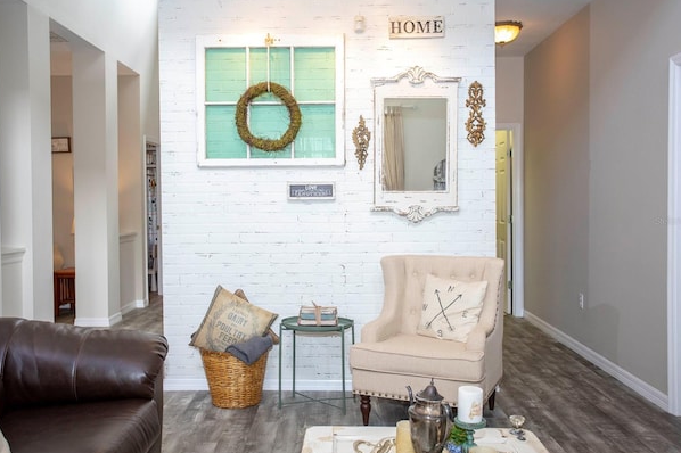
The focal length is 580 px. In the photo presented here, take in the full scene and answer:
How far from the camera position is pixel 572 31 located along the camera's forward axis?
4.85 metres

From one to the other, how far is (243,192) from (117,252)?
292 cm

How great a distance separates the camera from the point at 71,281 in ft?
21.2

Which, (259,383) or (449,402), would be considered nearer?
(449,402)

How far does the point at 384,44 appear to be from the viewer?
12.2 ft

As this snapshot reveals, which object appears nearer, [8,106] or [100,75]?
[8,106]

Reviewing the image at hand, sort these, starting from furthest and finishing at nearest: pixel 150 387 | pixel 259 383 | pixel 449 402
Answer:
pixel 259 383 > pixel 449 402 > pixel 150 387

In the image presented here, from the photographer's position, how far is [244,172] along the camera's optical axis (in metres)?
3.77

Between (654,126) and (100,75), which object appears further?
(100,75)

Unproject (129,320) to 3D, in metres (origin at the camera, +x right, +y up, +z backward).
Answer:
(-2.24, -1.00, -6.16)

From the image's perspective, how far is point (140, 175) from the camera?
6.81 metres

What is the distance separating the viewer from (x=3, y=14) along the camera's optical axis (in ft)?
14.7

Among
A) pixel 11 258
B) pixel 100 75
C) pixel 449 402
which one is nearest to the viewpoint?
pixel 449 402

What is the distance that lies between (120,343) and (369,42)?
2.43 meters

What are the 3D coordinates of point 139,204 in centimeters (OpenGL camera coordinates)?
(-240, 26, -690)

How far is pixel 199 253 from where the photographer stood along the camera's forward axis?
3791 mm

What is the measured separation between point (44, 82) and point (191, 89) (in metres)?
1.84

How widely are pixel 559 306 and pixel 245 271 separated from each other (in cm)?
298

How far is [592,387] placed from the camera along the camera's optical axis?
12.8 feet

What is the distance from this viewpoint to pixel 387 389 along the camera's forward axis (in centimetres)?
302

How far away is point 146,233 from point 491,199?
468 centimetres

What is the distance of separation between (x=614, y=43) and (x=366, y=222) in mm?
2181

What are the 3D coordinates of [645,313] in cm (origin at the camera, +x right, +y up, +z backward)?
(193, -55, -373)
